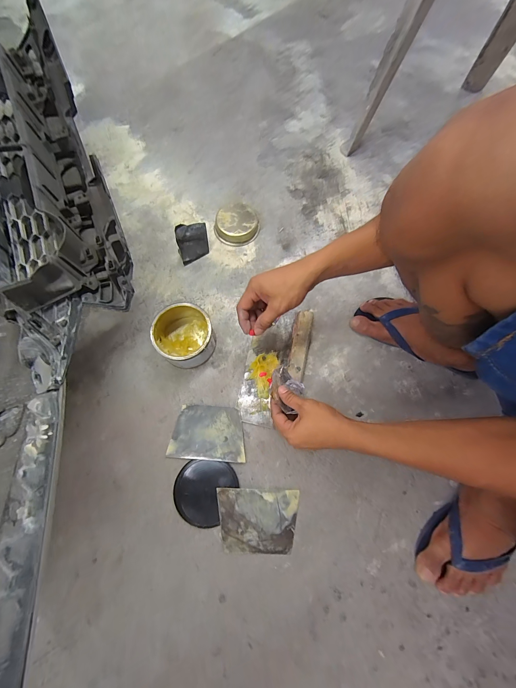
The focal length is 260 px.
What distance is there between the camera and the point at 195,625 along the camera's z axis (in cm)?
38.8

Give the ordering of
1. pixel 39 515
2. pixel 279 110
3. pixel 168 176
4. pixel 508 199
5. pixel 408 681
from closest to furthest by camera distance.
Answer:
1. pixel 508 199
2. pixel 39 515
3. pixel 408 681
4. pixel 168 176
5. pixel 279 110

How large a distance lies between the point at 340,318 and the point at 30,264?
61.8 centimetres

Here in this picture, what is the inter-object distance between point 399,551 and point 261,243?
2.160 feet

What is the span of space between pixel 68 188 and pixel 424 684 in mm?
1109

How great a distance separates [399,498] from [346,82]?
3.678ft

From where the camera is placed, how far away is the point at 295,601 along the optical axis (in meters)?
0.408

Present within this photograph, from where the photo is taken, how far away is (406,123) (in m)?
0.790

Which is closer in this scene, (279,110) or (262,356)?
(262,356)

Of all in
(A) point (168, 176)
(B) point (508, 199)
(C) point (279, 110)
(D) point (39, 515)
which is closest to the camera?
(B) point (508, 199)

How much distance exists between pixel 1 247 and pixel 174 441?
47.9 centimetres

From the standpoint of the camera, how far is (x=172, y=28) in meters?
0.893

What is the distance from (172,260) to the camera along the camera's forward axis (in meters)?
0.612

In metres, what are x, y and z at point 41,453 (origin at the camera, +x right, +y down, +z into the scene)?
(-0.231, 0.118, 0.261)

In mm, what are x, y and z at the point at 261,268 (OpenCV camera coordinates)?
(4, -169, 614)

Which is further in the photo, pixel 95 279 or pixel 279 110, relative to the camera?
pixel 279 110

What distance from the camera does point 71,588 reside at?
393 millimetres

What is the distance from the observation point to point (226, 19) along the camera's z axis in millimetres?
931

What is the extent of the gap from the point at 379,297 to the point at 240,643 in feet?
2.210

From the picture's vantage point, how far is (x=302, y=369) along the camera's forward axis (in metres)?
0.522

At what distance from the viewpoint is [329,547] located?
0.436m

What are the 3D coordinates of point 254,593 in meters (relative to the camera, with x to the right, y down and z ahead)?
(-0.007, 0.405, 0.403)

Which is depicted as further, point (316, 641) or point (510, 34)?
point (510, 34)
